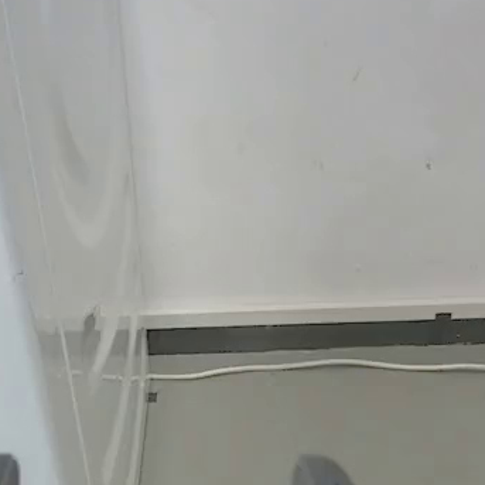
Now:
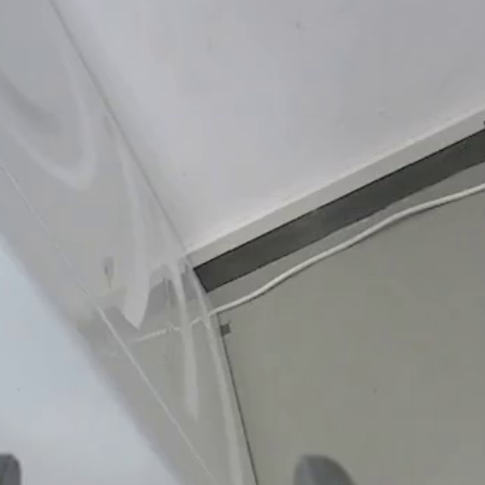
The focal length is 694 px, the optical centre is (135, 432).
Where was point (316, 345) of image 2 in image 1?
[228, 446]
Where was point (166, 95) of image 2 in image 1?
[187, 170]
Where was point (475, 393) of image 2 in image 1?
out of view
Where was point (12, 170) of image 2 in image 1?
[47, 223]
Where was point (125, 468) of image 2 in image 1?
out of view
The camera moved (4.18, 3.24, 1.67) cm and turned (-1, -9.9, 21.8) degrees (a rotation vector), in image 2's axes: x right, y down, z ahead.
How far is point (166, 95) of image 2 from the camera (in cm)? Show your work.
In image 1: (187, 170)
Lens distortion: small
Corrected for the turn = (187, 170) rotated by (1, 9.9, -21.8) degrees = (201, 129)
Disparity in x = 201 - 166 = 35 px
Pixels from centre = 201 - 135 = 66 px
Depth = (focal length · move right - pixels from centre · move ahead) / disparity = (694 · 4.18 - 66 · 1.67) / 35 = (2900.92 - 110.22) / 35 = 2790.7 / 35 = 79.7 cm
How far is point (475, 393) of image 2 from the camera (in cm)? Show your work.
In image 1: out of view, so can't triangulate
Estimated depth ≈ 64.6 cm
